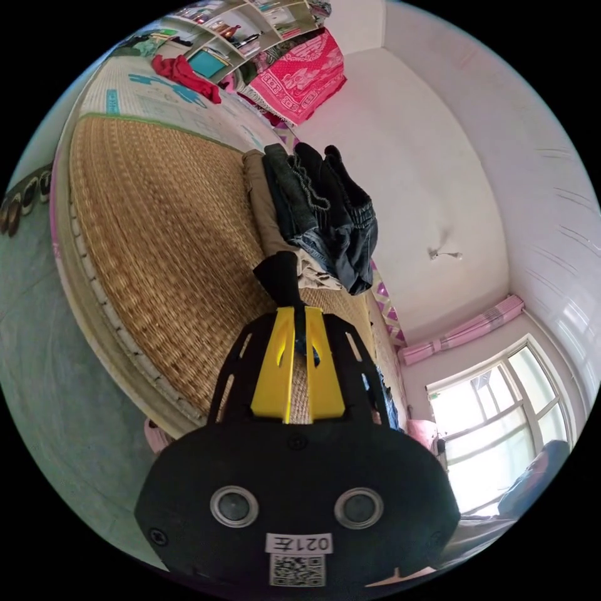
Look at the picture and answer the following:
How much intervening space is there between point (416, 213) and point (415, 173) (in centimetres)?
48.8

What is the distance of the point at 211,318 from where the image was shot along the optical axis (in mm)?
185

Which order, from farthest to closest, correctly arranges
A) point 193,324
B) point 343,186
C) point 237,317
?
point 343,186 > point 237,317 > point 193,324

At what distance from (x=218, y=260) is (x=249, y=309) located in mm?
84

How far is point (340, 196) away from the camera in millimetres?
295

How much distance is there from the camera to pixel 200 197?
0.237 meters

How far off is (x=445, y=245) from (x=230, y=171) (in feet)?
8.234

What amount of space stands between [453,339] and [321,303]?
105.97 inches

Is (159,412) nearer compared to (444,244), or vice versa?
(159,412)

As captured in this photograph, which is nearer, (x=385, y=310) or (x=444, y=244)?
(x=444, y=244)

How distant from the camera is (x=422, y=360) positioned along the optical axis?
2268 mm

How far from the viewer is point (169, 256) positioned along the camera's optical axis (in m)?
0.161

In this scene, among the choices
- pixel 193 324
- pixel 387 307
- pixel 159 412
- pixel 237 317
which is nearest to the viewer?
pixel 159 412

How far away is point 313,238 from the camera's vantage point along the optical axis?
372 mm

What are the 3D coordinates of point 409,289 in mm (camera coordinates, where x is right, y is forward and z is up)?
(1498, 2216, 233)

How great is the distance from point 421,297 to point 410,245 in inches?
31.04

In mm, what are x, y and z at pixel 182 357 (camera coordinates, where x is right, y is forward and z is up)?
(-108, 135, -46)

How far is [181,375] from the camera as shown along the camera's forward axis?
0.128 metres

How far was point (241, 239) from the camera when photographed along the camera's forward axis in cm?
30.4

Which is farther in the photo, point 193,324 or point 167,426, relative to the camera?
point 193,324

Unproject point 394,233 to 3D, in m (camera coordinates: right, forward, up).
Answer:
(1.119, 1.886, 0.887)

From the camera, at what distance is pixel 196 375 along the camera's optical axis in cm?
14.0

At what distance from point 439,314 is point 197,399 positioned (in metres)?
3.074
